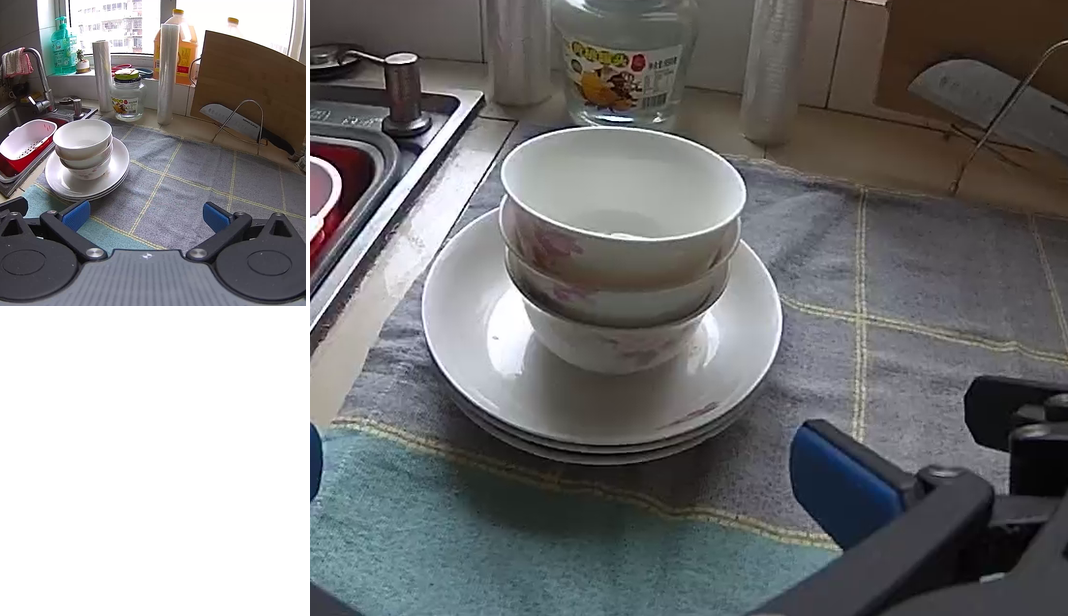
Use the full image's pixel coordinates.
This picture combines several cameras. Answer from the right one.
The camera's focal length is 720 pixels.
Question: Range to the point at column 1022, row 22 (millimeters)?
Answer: 499 millimeters

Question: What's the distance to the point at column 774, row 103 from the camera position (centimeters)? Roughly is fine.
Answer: 56 centimeters

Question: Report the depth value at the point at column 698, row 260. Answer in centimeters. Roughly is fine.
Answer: 30 centimeters

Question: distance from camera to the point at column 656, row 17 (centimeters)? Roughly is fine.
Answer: 51 centimeters

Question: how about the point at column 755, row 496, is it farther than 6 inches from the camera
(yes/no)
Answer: yes

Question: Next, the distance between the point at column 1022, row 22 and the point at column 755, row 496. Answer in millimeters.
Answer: 421 millimeters

